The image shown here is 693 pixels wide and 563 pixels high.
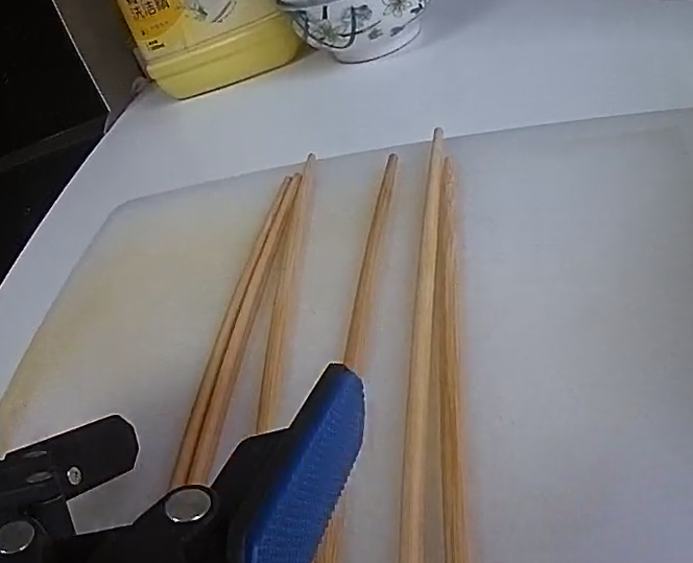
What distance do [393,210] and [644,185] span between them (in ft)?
0.347

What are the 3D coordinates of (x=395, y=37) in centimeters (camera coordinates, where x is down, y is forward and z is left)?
(-16.4, 41.3, -2.7)

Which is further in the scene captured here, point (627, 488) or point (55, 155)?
point (55, 155)

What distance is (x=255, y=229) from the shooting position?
0.310 m

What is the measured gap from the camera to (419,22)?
425 millimetres

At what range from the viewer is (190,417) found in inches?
9.42

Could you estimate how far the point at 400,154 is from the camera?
305mm

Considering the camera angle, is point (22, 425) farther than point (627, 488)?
Yes

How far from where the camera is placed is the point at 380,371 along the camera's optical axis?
217 millimetres

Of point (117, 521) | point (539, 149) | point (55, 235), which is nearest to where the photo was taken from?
point (117, 521)

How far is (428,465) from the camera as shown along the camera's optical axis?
184mm

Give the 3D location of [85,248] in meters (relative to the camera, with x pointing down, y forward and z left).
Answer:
(-0.018, 0.405, 0.177)

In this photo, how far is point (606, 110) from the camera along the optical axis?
0.291 metres

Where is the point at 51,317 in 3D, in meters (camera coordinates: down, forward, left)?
(0.022, 0.339, 0.171)

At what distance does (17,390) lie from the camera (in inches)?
12.04

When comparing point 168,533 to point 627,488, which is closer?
point 168,533

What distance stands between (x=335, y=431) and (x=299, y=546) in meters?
0.024

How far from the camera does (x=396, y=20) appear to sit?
40.1 centimetres

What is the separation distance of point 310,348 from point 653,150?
0.161 metres

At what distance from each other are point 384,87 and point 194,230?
154 mm

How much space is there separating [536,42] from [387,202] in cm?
17.4

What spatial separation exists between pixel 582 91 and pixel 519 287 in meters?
0.151

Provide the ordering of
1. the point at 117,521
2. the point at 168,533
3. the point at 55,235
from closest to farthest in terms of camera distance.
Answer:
the point at 168,533 → the point at 117,521 → the point at 55,235
